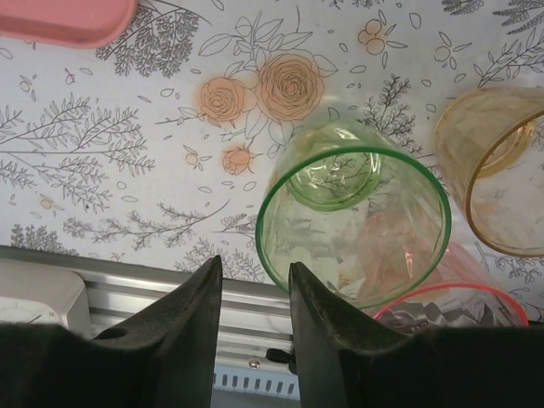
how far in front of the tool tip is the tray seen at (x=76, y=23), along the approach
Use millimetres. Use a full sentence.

Along where the gripper points, the separation between its tips and the tray is 132 millimeters.

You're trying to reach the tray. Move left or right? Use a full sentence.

The tray is positioned to the gripper's left.

